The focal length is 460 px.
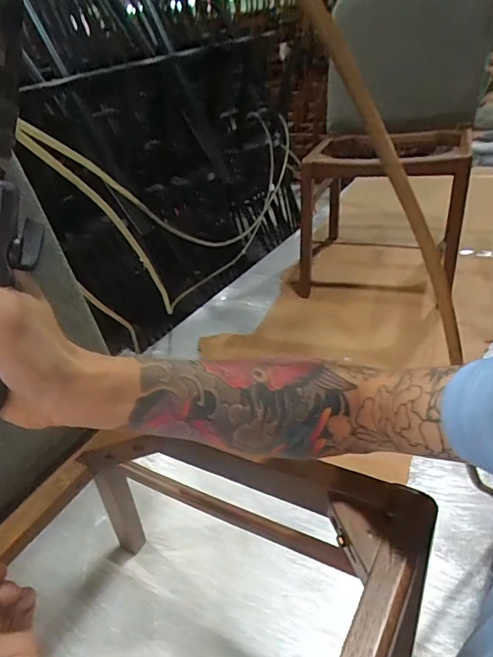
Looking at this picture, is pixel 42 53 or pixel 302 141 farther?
pixel 302 141

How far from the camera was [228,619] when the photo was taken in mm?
699

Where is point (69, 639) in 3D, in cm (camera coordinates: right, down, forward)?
(-28.2, 49.7, 68.1)

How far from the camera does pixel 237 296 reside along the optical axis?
5.393 ft

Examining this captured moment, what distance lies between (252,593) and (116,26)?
1.99 m

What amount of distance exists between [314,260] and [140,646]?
4.594ft

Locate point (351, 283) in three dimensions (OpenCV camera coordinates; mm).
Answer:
(350, -147, 1622)

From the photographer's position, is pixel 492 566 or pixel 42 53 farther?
pixel 42 53

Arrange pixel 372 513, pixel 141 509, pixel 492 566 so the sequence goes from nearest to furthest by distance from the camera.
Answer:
1. pixel 372 513
2. pixel 492 566
3. pixel 141 509

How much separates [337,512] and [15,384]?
28.1cm

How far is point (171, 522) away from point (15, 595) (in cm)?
58.3

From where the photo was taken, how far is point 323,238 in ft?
6.44

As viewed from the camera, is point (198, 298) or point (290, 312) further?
point (198, 298)

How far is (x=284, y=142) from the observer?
229.4 centimetres

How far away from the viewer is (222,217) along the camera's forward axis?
274.2 centimetres

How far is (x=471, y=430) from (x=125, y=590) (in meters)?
0.68

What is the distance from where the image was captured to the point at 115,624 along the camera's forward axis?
2.282 ft

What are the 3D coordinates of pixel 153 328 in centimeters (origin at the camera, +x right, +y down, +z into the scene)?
(-38.8, 0.5, 191.6)

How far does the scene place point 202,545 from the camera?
0.80 metres

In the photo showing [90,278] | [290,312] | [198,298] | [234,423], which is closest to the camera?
[234,423]

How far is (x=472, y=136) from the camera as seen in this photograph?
235.3cm

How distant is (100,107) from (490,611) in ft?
7.06

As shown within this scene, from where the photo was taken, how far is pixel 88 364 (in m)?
0.28
